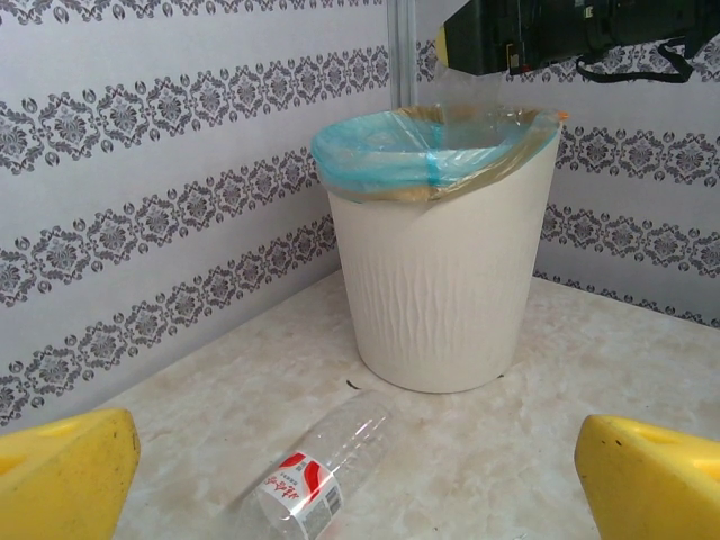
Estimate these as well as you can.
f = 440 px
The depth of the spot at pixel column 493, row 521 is 15.6 inches.
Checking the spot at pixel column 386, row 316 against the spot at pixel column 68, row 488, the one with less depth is the spot at pixel column 68, row 488.
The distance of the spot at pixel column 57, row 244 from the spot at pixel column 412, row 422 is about 18.0 inches.
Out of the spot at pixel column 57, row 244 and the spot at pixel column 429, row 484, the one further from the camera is the spot at pixel column 57, row 244.
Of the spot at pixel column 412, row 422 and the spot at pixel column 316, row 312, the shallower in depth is the spot at pixel column 412, row 422.
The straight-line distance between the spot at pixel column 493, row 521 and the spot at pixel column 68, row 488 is 16.3 inches.
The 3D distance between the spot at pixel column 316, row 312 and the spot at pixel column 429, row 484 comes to 13.8 inches.
